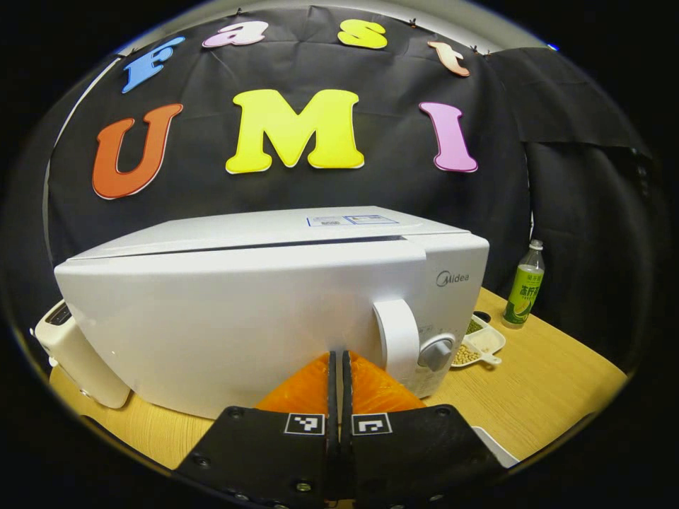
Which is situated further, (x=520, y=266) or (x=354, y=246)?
(x=520, y=266)

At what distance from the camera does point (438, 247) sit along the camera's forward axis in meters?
0.139

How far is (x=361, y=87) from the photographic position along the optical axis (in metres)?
0.482

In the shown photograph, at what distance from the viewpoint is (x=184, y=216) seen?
0.443m

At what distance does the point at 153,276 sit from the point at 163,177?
0.490 meters

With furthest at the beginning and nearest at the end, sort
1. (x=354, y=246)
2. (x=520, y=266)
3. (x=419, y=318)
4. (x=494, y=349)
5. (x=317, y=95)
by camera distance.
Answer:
(x=317, y=95) → (x=520, y=266) → (x=494, y=349) → (x=419, y=318) → (x=354, y=246)

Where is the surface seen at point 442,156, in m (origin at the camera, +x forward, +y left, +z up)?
(0.571, -0.307, 0.337)

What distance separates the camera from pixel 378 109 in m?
0.513

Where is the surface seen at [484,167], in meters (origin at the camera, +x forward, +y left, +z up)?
(0.587, -0.478, 0.334)

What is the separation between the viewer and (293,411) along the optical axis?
7.4 centimetres

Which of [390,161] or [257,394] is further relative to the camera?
[390,161]

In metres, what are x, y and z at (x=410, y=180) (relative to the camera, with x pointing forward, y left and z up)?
(0.575, -0.196, 0.234)

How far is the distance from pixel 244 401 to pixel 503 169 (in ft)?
3.080

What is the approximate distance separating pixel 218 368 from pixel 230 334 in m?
0.045

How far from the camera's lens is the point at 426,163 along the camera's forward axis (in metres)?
0.571

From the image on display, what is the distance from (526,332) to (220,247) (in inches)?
21.59

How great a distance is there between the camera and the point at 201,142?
411 millimetres

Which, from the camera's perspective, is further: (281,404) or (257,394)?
(257,394)

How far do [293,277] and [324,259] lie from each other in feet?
0.067

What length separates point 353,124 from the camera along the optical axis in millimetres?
510

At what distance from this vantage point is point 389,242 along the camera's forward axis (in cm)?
13.8

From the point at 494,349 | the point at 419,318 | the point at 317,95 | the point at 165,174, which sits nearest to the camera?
the point at 419,318

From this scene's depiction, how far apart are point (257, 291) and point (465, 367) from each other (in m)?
0.349
